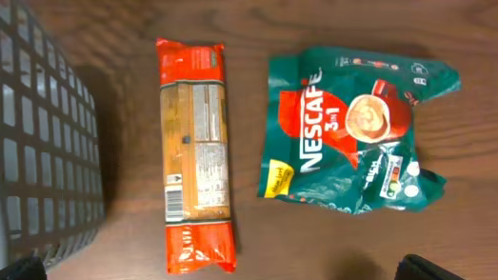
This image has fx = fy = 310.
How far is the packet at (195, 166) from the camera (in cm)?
40.3
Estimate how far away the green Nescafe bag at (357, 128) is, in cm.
36.6
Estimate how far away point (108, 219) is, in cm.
41.6
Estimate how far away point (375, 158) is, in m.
0.342
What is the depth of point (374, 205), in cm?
35.2
